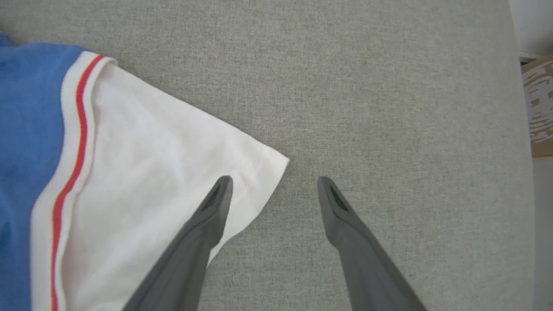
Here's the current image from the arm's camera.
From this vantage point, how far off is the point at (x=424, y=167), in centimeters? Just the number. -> 15.7
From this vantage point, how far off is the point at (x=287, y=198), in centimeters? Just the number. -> 14.2
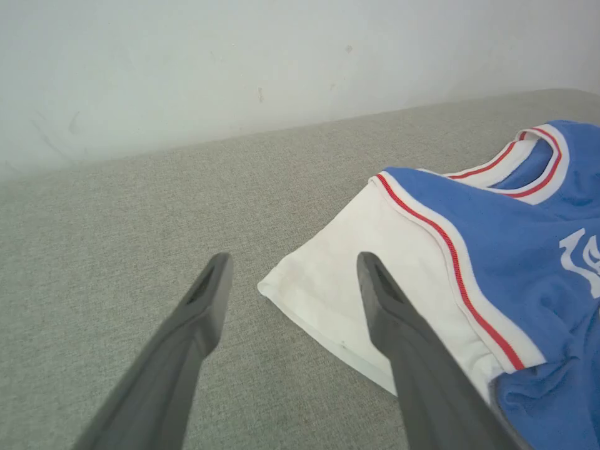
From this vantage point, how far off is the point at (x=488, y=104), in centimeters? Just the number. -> 41.6
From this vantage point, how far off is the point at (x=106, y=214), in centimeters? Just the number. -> 25.0
